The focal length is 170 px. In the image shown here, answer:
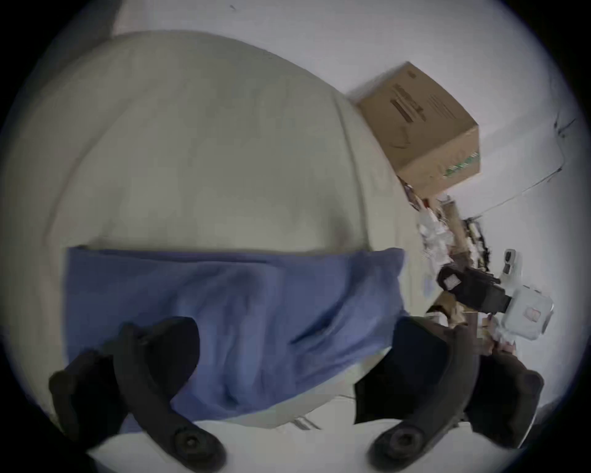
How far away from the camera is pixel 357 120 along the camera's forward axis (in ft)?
2.240

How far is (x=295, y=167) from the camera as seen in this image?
0.272 meters

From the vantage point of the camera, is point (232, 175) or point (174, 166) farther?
point (232, 175)

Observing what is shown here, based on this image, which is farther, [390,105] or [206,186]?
[390,105]

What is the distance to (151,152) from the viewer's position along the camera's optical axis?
0.460 ft

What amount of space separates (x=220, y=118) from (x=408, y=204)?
778 millimetres

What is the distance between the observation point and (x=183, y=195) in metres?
0.155

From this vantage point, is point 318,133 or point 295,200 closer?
point 295,200

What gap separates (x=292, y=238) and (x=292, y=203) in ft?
0.171

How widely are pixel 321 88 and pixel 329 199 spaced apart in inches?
26.33

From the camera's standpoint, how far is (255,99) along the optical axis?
0.278m

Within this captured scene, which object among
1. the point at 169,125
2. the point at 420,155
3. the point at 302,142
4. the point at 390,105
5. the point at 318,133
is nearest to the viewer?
the point at 169,125

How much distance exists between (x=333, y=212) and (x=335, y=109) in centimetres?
52.1

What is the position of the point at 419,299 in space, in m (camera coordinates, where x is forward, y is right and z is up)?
(0.442, 0.389, -0.196)

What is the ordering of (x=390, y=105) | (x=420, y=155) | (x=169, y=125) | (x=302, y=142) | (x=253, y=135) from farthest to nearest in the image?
(x=390, y=105) → (x=420, y=155) → (x=302, y=142) → (x=253, y=135) → (x=169, y=125)

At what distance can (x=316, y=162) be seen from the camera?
0.311 m

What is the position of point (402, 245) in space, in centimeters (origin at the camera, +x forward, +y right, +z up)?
(45.0, 30.9, -2.5)

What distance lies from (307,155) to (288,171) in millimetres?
76

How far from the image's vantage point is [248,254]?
0.578 ft

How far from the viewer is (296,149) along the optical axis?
28.9cm

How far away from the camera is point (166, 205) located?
0.141 m

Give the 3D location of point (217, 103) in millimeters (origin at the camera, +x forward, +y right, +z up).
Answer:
(220, -133, 226)

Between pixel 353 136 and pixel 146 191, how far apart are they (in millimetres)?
599
